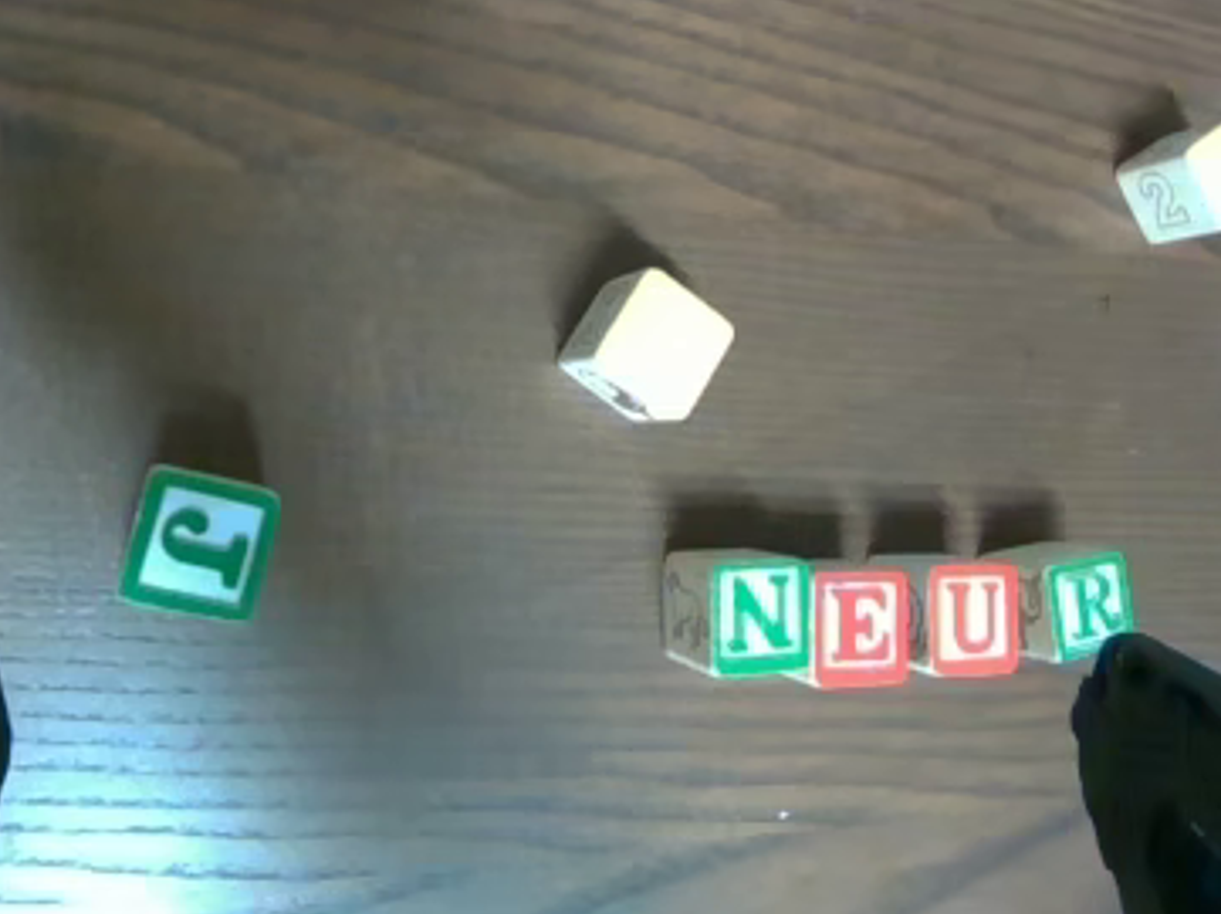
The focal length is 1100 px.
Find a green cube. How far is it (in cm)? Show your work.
Position in the image: (204, 526)
Endpoints: (185, 612), (216, 480)
Size in the image = sqrt((216 - 185)^2 + (612 - 480)^2) = 136 px
True size ≈ 3.0 cm
Distance = focal length * true size / size in the image = 1100 * 3.0 / 136 = 24.3 cm
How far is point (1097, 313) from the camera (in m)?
0.374
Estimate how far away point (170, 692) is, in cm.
27.0
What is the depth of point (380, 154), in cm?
30.1
